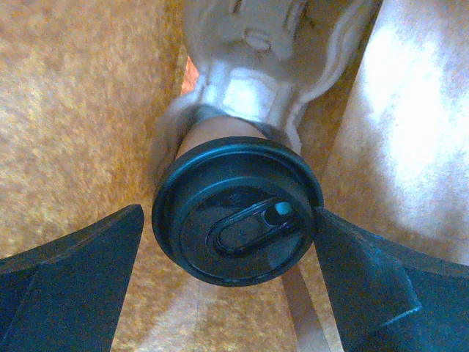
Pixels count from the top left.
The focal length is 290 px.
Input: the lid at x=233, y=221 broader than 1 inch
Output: yes
